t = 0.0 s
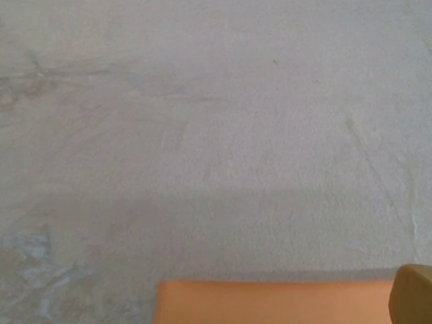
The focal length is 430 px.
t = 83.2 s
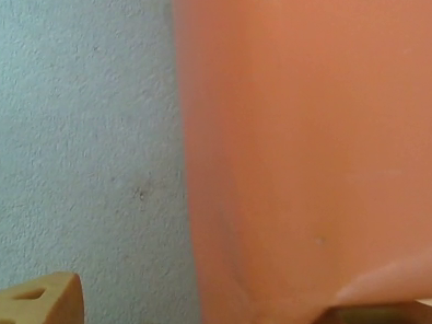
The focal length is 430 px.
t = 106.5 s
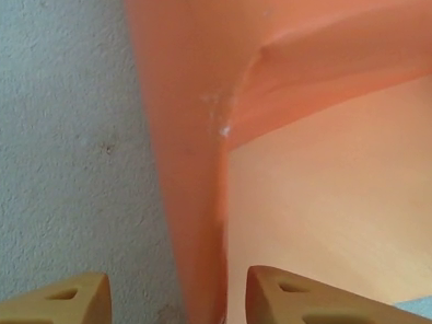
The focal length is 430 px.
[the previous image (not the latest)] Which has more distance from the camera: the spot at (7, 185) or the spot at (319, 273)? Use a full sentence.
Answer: As for the spot at (319, 273) and the spot at (7, 185), the farther away is the spot at (7, 185).
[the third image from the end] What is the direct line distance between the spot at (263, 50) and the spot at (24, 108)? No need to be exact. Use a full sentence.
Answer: The estimated distance from the spot at (24, 108) to the spot at (263, 50) is 14 cm.
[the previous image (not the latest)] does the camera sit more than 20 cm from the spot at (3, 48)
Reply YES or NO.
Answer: NO.
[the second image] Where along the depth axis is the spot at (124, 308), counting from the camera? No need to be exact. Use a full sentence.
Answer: The spot at (124, 308) lies at roughly 11 cm from the camera.
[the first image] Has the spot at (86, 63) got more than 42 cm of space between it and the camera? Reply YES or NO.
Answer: NO.
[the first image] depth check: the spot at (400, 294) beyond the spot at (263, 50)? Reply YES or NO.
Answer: NO.
